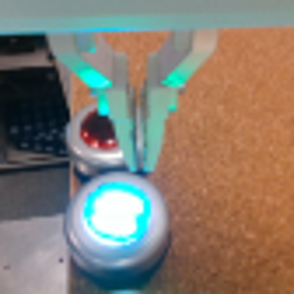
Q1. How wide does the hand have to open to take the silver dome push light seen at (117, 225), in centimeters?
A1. approximately 6.1 cm

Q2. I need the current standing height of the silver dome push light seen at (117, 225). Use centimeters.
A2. approximately 4.5 cm

